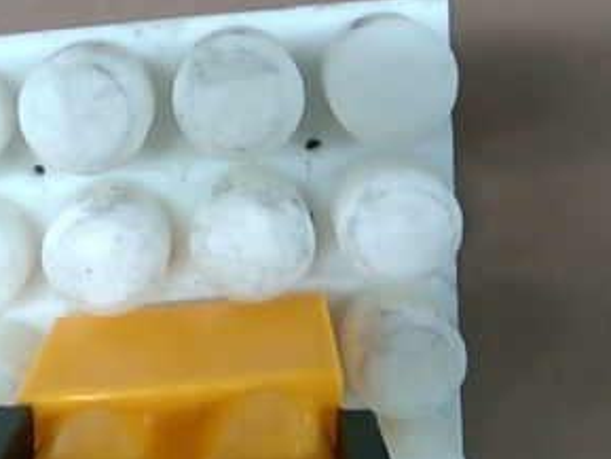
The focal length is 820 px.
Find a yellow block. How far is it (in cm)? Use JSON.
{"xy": [182, 411], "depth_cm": 15.3}
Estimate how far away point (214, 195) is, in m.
0.176
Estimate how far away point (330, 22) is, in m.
0.181
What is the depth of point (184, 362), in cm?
16.1
